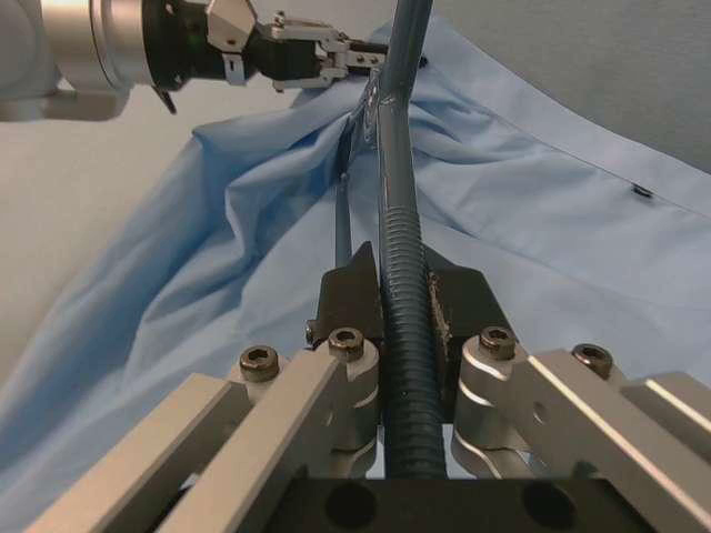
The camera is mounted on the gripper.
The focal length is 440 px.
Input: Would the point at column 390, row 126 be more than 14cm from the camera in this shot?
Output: yes
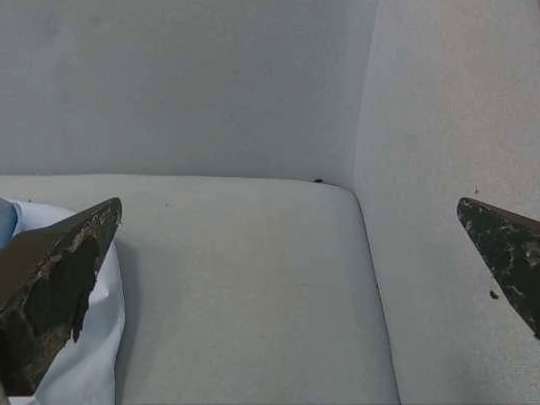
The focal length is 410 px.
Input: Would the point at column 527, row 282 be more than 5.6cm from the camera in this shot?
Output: yes
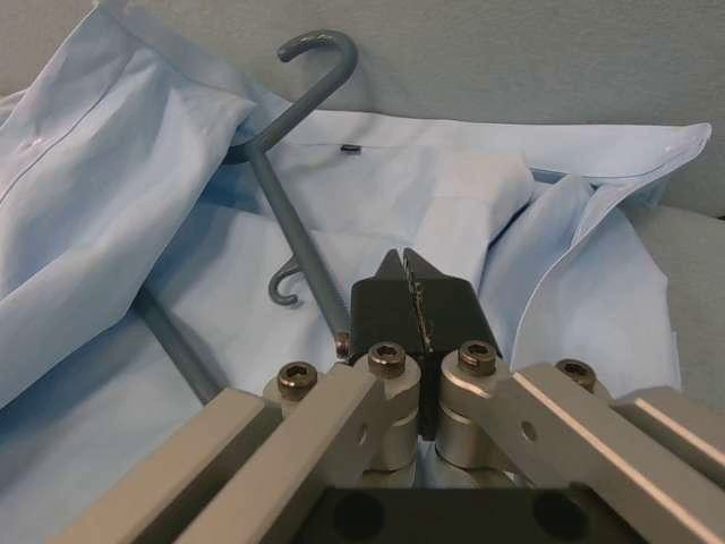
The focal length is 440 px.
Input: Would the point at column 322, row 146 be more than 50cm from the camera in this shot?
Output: no
